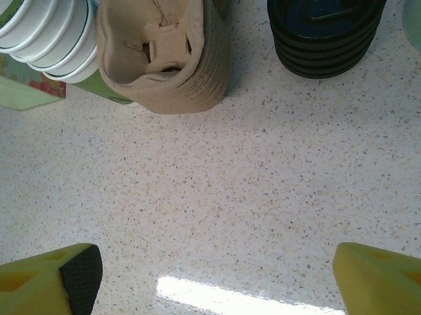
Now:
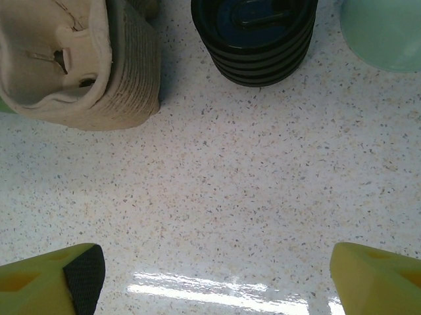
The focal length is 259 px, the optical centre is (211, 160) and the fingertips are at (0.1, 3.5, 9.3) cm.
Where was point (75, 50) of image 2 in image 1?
[160, 42]
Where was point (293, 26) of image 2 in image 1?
[362, 19]
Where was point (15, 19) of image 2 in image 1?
[117, 15]
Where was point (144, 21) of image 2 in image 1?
[221, 19]
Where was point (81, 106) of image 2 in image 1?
[172, 83]
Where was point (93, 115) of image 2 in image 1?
[177, 94]
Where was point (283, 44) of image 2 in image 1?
[352, 34]
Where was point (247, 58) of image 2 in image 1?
[314, 47]
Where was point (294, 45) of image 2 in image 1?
[360, 38]
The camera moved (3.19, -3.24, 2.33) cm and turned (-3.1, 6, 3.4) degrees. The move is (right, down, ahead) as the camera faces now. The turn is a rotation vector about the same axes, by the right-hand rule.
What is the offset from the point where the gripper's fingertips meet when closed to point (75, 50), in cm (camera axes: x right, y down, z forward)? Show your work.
Same point in image 1: (160, 42)
Lens distortion: small
Corrected for the turn = (160, 42) rotated by (3.1, -6, -3.4) degrees = (122, 25)
Parallax in x = 122 - 75 = 47 px
Pixels from centre = 122 - 211 = -89 px
Depth = (focal length * move right - pixels from centre * move ahead) / parallax = (259 * 3.19 - (-89) * 2.33) / 47 = (826.21 - (-207.37)) / 47 = 1033.58 / 47 = 22.0 cm
Right of the camera ~ -11.8 cm
Down from the camera ~ -9.5 cm
From the fingertips = (right, down, depth) - fingertips = (-11.8, -9.5, 22.0) - (0.1, 3.5, 9.3) = (-11.9, -13.0, 12.7) cm
Is that point where the fingertips would close? no
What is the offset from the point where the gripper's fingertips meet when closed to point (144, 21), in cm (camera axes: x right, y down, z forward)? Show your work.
Same point in image 1: (221, 19)
Lens distortion: small
Corrected for the turn = (221, 19) rotated by (3.1, -6, -3.4) degrees = (185, 0)
Parallax in x = 185 - 144 = 41 px
Pixels from centre = 185 - 211 = -26 px
Depth = (focal length * move right - pixels from centre * move ahead) / parallax = (259 * 3.19 - (-26) * 2.33) / 41 = (826.21 - (-60.58)) / 41 = 886.79 / 41 = 21.6 cm
Right of the camera ~ -5.7 cm
Down from the camera ~ -11.7 cm
From the fingertips = (right, down, depth) - fingertips = (-5.7, -11.7, 21.6) - (0.1, 3.5, 9.3) = (-5.8, -15.2, 12.3) cm
Is that point where the fingertips would close? no
